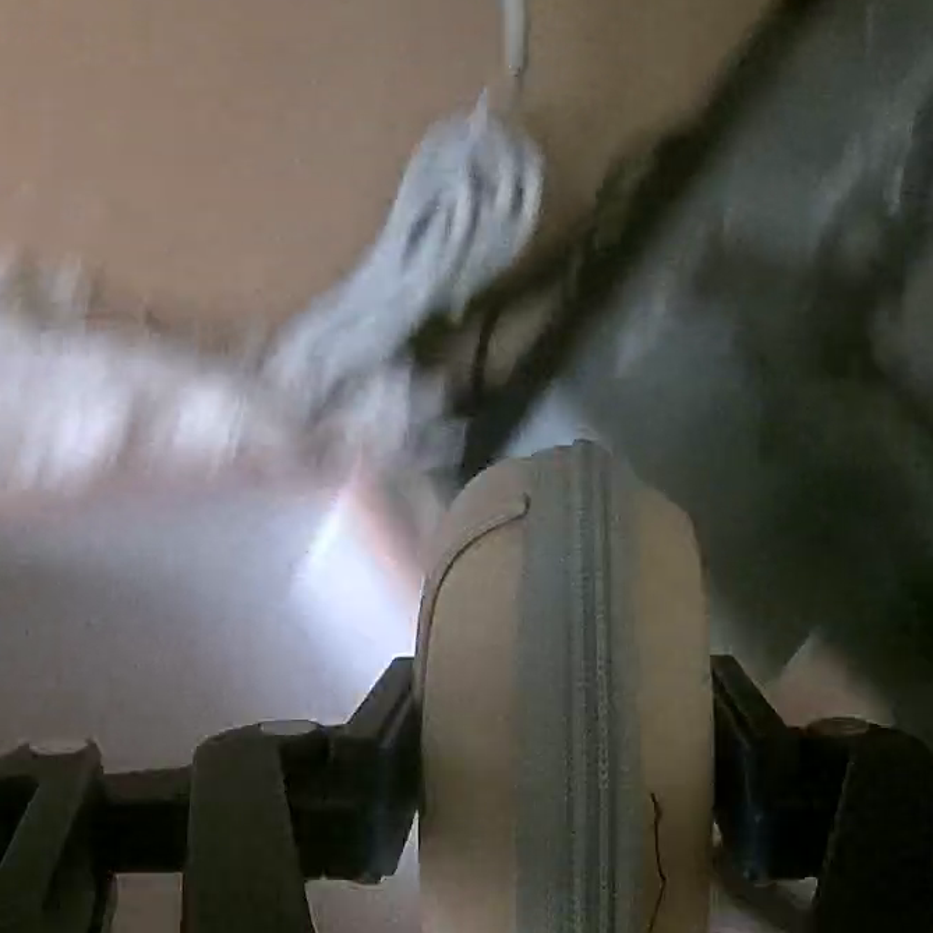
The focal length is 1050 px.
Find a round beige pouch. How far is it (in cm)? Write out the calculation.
Position in the image: (562, 695)
Opposite edges: (420, 709), (712, 700)
Span in pixels = sqrt((712 - 420)**2 + (709 - 700)**2) = 292 px
Actual span ~ 3.2 cm
Depth = focal length * actual span / span in pixels = 1050 * 3.2 / 292 = 11.5 cm
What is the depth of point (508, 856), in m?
0.098
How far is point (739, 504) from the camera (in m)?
0.369
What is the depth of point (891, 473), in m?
0.332
